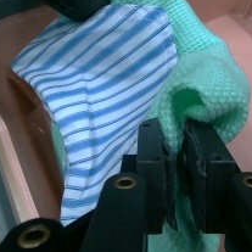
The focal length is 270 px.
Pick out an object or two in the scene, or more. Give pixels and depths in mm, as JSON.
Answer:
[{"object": "striped cloth", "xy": [101, 85], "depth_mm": 147}]

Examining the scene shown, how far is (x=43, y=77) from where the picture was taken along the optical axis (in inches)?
5.73

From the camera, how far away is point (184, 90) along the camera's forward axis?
0.09 m

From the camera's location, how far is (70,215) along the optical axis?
110mm

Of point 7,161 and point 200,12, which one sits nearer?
point 7,161

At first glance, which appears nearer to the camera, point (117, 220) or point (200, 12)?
point (117, 220)

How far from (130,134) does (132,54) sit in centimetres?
4.2

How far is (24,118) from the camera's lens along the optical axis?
218 mm

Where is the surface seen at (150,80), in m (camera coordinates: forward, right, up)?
(0.137, 0.013, 0.023)

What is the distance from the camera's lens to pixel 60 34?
0.482ft

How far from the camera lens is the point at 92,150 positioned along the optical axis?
5.13 inches

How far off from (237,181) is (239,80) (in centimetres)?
5.1

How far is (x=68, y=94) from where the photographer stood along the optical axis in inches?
5.64

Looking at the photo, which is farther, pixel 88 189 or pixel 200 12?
pixel 200 12

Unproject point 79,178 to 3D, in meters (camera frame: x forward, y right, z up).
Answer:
(0.123, -0.021, -0.024)

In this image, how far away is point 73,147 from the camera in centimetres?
13.0

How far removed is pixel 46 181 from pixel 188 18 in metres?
0.15

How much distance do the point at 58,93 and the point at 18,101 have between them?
0.09m
